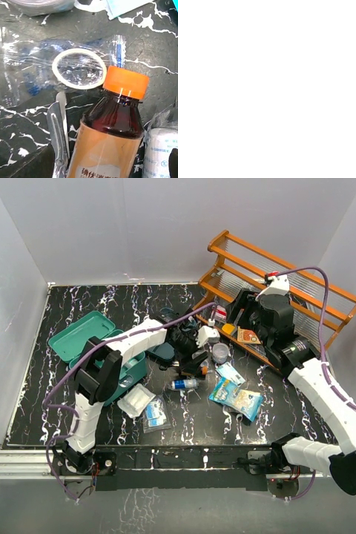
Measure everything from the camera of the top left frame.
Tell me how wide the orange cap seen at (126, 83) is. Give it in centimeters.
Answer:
1.5
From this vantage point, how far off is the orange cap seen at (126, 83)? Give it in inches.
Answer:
5.8
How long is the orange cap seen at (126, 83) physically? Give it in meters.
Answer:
0.027
